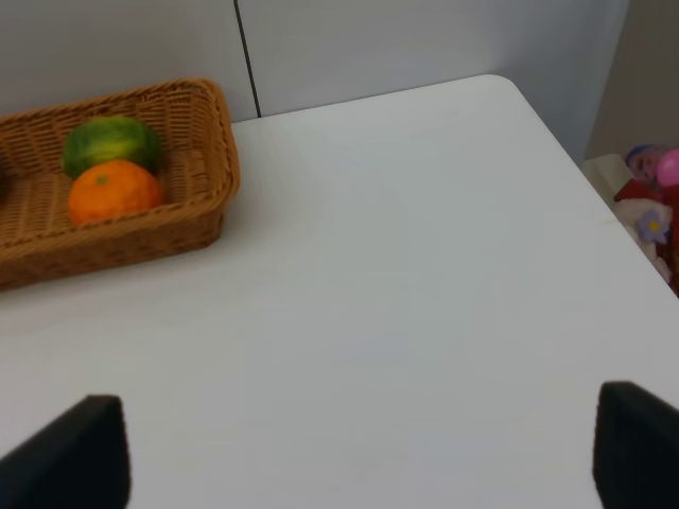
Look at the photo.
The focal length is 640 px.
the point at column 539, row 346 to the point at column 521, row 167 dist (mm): 201
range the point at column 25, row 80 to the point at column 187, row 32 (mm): 154
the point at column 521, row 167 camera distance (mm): 578
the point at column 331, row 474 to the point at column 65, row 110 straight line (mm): 414
